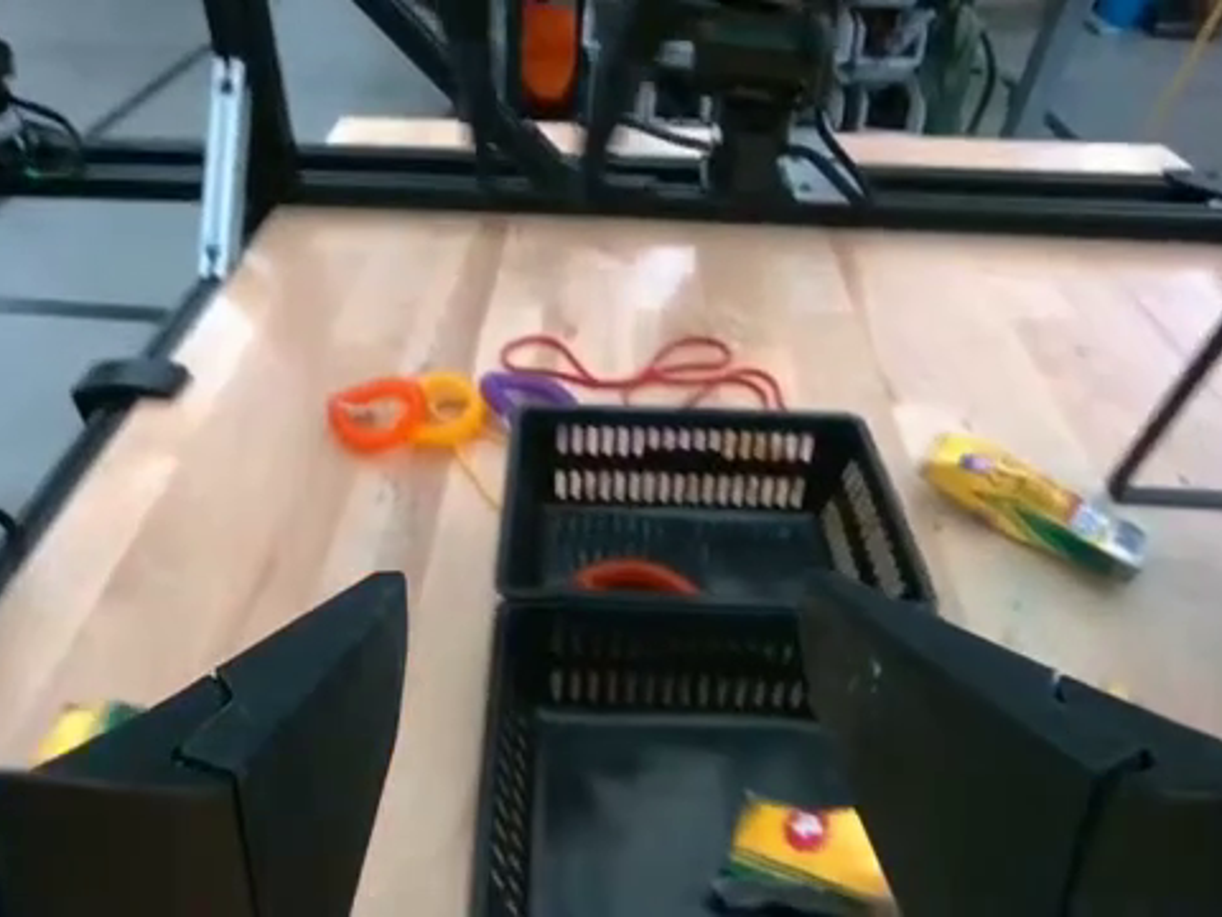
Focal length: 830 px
left or right: which way does the yellow crayon pack near 994,485 go to reach the black basket near 729,495?
Options: right | left
left

From what you can see, is the yellow crayon pack near 994,485 narrow enough to fit between fingers opened to 20 mm?
Options: No | Yes
No

